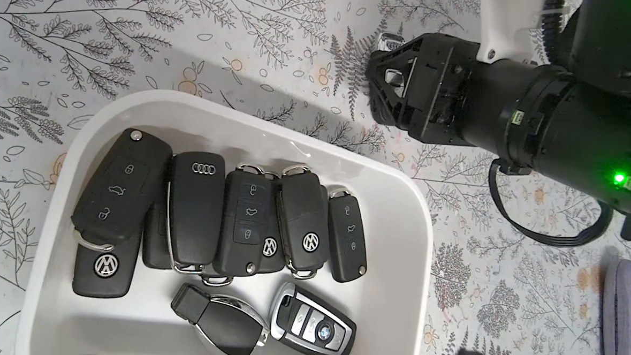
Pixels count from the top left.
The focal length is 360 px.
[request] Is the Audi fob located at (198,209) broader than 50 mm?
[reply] No.
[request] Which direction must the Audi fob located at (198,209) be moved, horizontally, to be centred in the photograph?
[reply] Right.
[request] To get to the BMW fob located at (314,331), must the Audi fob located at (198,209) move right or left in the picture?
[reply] Right.
